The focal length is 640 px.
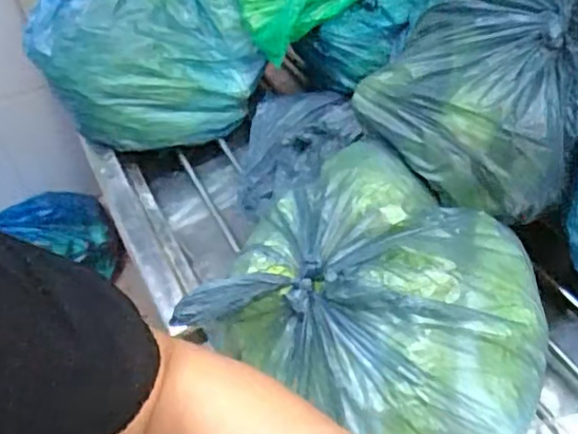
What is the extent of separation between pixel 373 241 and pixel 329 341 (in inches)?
3.20

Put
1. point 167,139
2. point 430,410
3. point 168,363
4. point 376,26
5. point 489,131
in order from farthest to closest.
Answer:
point 167,139 > point 376,26 > point 489,131 > point 430,410 > point 168,363

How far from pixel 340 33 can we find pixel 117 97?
11.20 inches

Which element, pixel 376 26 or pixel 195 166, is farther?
pixel 195 166

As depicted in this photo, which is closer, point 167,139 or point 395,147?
point 395,147

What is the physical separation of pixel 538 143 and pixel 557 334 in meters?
0.216

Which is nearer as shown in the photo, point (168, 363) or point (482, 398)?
point (168, 363)

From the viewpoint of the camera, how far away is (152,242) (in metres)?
0.746

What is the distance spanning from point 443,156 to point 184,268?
0.337 metres

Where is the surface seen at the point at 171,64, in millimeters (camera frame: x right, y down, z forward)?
(-146, -192, 811)

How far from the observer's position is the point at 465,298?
460mm

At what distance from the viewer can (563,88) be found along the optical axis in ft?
1.674

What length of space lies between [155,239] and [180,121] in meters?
0.173

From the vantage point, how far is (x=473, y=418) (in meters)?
0.446

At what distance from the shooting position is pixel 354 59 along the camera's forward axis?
31.07 inches

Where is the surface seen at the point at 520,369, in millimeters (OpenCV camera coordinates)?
(169, 110, 460)

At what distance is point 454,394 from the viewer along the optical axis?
446 millimetres

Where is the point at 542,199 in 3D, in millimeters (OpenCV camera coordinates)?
(222, -15, 537)

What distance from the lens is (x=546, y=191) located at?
53.1cm

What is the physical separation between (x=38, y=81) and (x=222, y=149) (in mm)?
813

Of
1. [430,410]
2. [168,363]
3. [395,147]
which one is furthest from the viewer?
[395,147]

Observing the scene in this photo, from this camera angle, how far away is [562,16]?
1.612 feet

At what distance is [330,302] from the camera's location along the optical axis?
0.488 meters
